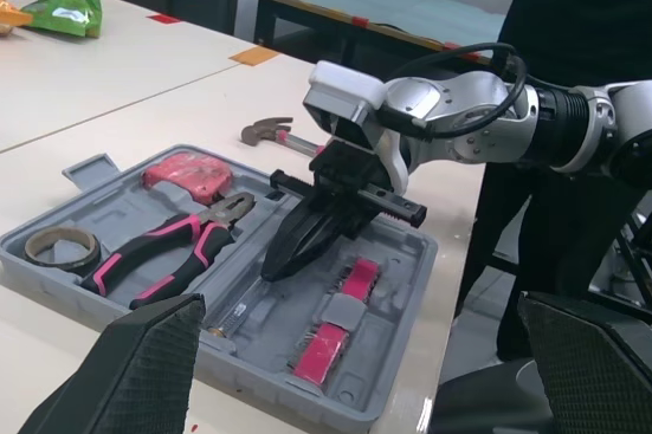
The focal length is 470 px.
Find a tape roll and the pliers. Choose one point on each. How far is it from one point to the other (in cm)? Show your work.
Tape roll: at (44, 239), depth ≈ 28.5 cm
Pliers: at (207, 230), depth ≈ 31.8 cm
Gap in the image plane ≈ 9.3 cm
Depth gap = 31.8 − 28.5 = 3.3 cm
Straight-line distance = √(gap in the image plane² + depth gap²) = √(9.3² + 3.3²) = 9.9 cm
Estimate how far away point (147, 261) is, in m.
0.295
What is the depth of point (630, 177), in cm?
35.0
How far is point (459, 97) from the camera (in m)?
0.337
